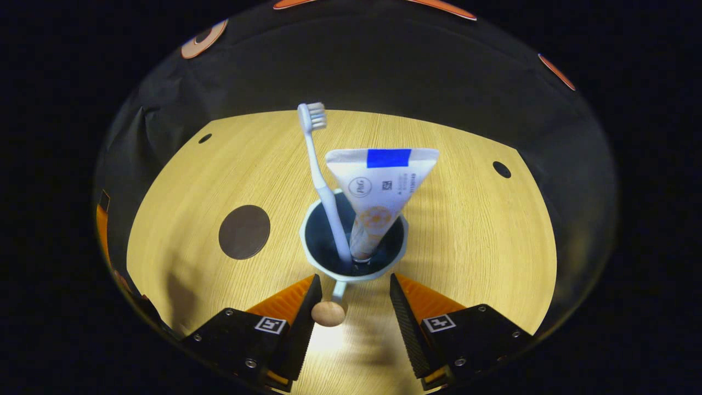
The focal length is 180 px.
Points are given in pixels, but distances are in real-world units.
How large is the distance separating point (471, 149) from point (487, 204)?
0.180 meters

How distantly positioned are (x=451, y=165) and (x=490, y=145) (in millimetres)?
225

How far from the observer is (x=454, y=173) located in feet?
0.936

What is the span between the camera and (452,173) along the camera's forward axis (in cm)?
28.5

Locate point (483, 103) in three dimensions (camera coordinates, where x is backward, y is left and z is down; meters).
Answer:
(-0.270, -0.320, -0.270)

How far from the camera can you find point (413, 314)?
0.260ft

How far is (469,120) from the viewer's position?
0.338 m

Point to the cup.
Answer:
[316,262]

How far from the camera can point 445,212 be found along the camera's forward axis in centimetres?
23.8

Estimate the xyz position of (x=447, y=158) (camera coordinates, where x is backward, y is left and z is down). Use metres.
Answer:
(-0.310, -0.193, -0.100)

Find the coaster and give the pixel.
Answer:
(245, 232)

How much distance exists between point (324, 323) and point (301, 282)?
4.8 cm

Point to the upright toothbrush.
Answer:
(330, 210)

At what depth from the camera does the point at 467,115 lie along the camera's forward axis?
0.325 meters

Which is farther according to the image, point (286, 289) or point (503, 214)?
point (503, 214)

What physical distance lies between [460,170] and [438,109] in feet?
0.653

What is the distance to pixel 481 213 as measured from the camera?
0.777ft

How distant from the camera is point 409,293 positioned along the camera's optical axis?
107 mm

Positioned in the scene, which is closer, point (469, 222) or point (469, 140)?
point (469, 222)

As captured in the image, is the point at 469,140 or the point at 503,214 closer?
the point at 503,214
